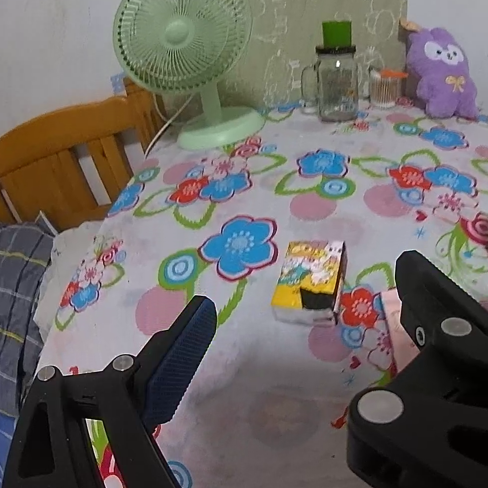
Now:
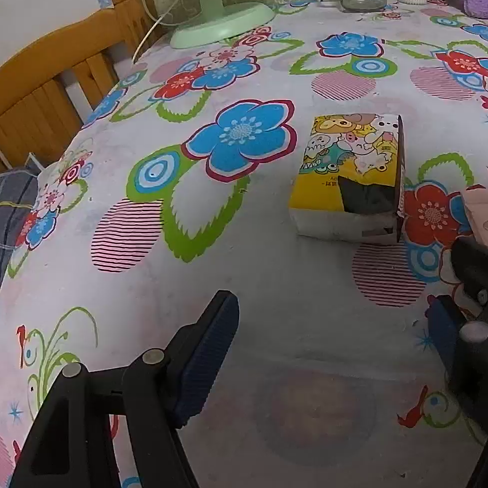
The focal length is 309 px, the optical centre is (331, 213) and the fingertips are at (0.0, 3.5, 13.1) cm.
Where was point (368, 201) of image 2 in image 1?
[316, 303]
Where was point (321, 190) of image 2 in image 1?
[289, 296]
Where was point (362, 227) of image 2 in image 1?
[313, 317]
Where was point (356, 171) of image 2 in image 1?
[311, 284]
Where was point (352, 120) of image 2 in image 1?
[312, 246]
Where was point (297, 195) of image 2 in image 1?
[275, 298]
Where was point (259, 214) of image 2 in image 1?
[253, 305]
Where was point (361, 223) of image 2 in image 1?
[312, 314]
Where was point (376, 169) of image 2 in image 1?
[323, 283]
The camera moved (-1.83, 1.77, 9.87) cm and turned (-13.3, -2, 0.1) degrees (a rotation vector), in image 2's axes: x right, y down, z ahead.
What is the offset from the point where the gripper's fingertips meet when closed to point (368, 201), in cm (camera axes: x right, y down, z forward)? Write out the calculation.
Same point in image 1: (316, 303)
Lens distortion: small
Without the rotation = (316, 303) rotated by (13.3, 2, -0.1) degrees = (327, 229)
Shift in x = 327 - 368 = -41 px
Pixels from centre = 327 - 331 = -4 px
Depth = (focal length · move right - pixels from centre · move ahead) / shift = (309 · (-1.83) - (-4) · 9.87) / (-41) = (-565.47 - (-39.48)) / (-41) = -525.99 / (-41) = 12.8 cm
Right of the camera = (x - centre x) · depth / focal length = (368 - 331) · 12.8 / 309 = 1.5 cm
Down from the camera = (y - centre y) · depth / focal length = (201 - 213) · 12.8 / 309 = -0.5 cm
From the fingertips = (right, down, depth) - fingertips = (1.5, -0.5, 12.8) - (0.0, 3.5, 13.1) = (1.5, -4.0, -0.3) cm
Is that point where the fingertips would close? no
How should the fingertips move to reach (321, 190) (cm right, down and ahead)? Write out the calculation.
Same point in image 1: (289, 296)
Lens distortion: too large to triangulate
Depth ≈ 13.2 cm
Right of the camera = (x - centre x) · depth / focal length = (321 - 331) · 13.2 / 309 = -0.4 cm
Down from the camera = (y - centre y) · depth / focal length = (190 - 213) · 13.2 / 309 = -1.0 cm
From the fingertips = (right, down, depth) - fingertips = (-0.4, -1.0, 13.2) - (0.0, 3.5, 13.1) = (-0.4, -4.5, 0.1) cm
Is that point where the fingertips would close? no
